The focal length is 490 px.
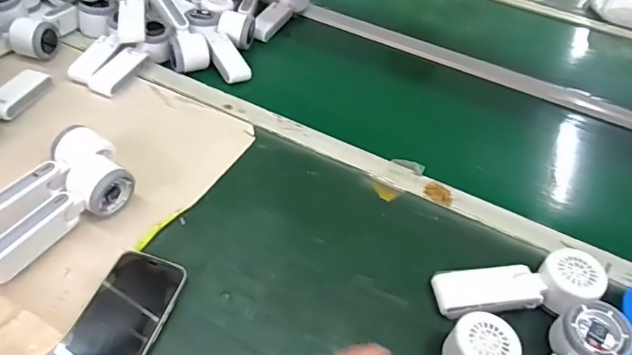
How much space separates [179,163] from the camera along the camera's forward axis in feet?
2.047

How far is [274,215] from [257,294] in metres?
0.105

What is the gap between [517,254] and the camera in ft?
1.846

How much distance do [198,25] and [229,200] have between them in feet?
1.137

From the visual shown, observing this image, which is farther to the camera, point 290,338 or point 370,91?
point 370,91

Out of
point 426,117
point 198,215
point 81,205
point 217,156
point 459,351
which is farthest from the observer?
point 426,117

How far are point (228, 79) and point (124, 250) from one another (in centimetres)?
33.2

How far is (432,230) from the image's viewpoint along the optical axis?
1.949 ft

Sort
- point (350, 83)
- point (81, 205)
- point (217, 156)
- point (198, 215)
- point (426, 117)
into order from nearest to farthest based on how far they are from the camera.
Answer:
point (81, 205)
point (198, 215)
point (217, 156)
point (350, 83)
point (426, 117)

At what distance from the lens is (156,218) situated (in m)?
0.564

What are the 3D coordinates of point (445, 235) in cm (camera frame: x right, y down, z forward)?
(15.2, 6.7, 58.9)

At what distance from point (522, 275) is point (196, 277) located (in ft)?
1.143

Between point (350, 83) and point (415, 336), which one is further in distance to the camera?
point (350, 83)

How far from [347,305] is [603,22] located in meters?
0.961

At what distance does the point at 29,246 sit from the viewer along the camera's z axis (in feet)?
1.587

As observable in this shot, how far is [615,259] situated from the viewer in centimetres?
62.0

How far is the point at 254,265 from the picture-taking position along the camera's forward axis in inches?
21.27

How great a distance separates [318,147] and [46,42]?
45.9 centimetres

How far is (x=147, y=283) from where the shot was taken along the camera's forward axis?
49.2cm

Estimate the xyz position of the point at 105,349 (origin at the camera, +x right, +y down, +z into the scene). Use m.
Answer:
(-0.193, 0.157, 0.447)

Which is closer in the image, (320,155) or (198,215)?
(198,215)

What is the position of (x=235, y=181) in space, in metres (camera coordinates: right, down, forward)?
(-0.103, 0.005, 0.619)

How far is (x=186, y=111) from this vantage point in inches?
27.40
